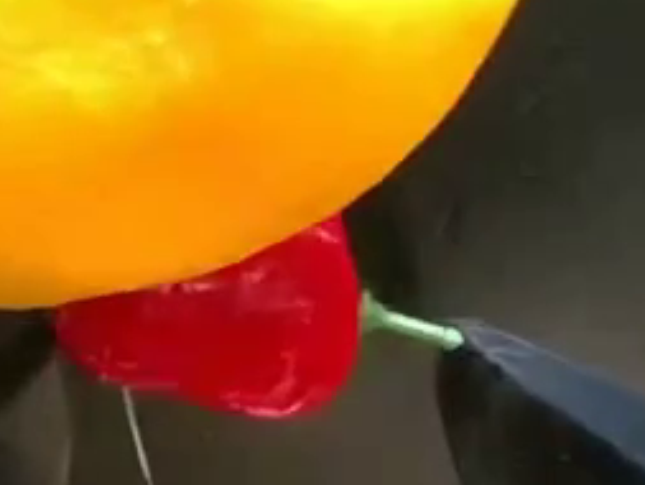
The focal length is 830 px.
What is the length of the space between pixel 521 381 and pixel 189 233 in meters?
0.042

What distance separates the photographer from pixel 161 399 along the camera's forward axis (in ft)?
0.403

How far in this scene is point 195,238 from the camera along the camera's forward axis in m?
0.063

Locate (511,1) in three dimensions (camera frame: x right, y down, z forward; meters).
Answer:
(0.014, -0.018, 0.064)

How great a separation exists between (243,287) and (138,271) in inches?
1.01

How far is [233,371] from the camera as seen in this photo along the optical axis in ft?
0.308

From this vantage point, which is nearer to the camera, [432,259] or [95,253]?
[95,253]

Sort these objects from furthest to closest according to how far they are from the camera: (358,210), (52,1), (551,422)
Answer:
(358,210), (551,422), (52,1)

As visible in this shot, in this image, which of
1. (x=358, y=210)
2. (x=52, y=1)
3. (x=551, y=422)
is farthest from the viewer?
(x=358, y=210)

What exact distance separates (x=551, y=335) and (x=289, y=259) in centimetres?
5.5

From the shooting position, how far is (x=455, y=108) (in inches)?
4.47

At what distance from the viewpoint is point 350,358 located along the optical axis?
9.8cm

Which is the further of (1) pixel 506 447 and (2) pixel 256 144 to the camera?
(1) pixel 506 447

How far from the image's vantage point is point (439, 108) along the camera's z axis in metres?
0.065

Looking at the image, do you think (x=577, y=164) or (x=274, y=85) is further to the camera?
(x=577, y=164)

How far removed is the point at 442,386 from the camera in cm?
10.9

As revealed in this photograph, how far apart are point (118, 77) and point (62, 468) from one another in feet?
0.188

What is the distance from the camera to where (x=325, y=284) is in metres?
0.091

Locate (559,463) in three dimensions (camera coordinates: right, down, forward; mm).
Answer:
(22, 21, 82)

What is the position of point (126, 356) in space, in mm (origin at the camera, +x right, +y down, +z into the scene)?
(-22, 13, 91)

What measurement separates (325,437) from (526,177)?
4.9 centimetres

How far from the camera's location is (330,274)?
91 mm
